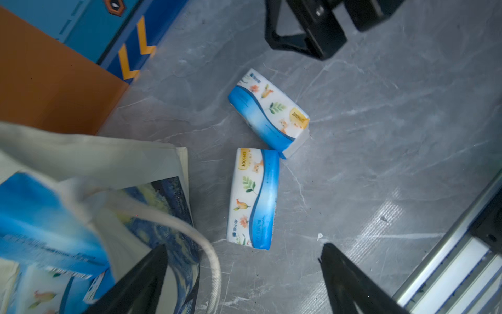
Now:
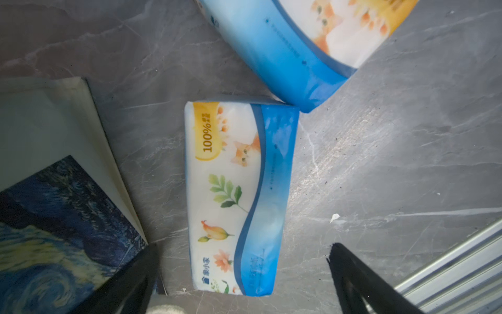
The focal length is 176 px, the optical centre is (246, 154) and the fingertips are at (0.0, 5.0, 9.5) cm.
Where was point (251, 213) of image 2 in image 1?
[259, 195]
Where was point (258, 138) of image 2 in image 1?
[262, 161]
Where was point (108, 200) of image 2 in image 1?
[187, 202]
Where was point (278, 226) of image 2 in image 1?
[271, 202]
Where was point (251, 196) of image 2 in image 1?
[259, 186]
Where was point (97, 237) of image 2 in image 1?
[180, 216]
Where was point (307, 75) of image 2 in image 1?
[279, 140]
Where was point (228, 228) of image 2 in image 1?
[248, 202]
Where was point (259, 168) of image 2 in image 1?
[262, 173]
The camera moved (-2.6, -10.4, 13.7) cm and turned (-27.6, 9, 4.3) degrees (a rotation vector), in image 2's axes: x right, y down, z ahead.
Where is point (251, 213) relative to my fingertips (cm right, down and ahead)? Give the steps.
Match in image 1: (259, 195)
Lens distortion: small
Corrected for the turn = (259, 195) rotated by (27.6, -9, -4.3) degrees = (231, 108)
Parallax in y = 108 - 213 = -105 px
Pixels from centre = 108 - 154 = -46 px
Depth = (focal length * move down - pixels from centre * move ahead) / parallax = (176 * (-10.4) - (-46) * 13.7) / (-105) = (-1830.4 - (-630.2)) / (-105) = -1200.2 / (-105) = 11.4 cm
Right of the camera ~ 0.3 cm
Down from the camera ~ 3.6 cm
Offset = (right, down, depth) - fingertips = (0.3, 3.6, 11.4) - (0.0, 5.0, 9.5) = (0.3, -1.4, 1.9) cm
Is that point where the fingertips would close? no
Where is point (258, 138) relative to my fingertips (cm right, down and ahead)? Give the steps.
Match in image 1: (262, 161)
Lens distortion: small
Corrected for the turn = (262, 161) rotated by (27.6, -9, -4.3) degrees = (231, 70)
Parallax in y = 70 - 138 = -68 px
Pixels from centre = 70 - 154 = -84 px
Depth = (focal length * move down - pixels from centre * move ahead) / parallax = (176 * (-10.4) - (-84) * 13.7) / (-68) = (-1830.4 - (-1150.8)) / (-68) = -679.6 / (-68) = 10.0 cm
Right of the camera = (x - centre x) * depth / focal length = (258 - 246) * 10.0 / 176 = 0.7 cm
Down from the camera = (y - centre y) * depth / focal length = (138 - 154) * 10.0 / 176 = -0.9 cm
Offset = (right, down, depth) - fingertips = (0.7, -0.9, 10.0) - (0.0, 5.0, 9.5) = (0.7, -5.9, 0.5) cm
Is that point where the fingertips would close? no
